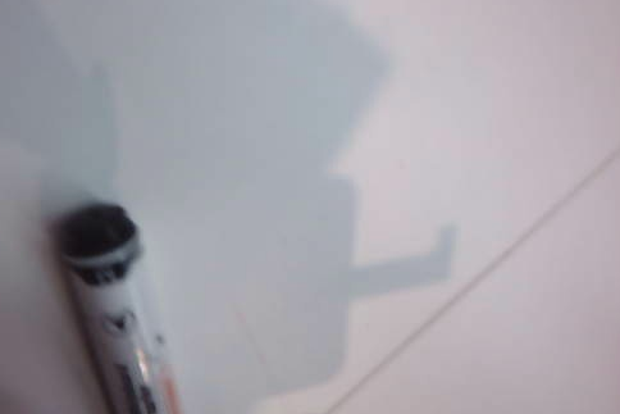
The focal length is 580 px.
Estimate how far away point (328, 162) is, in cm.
14.5
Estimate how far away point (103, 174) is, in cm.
12.5
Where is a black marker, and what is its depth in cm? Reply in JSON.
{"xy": [101, 249], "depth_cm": 12.0}
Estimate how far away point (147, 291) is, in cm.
13.6
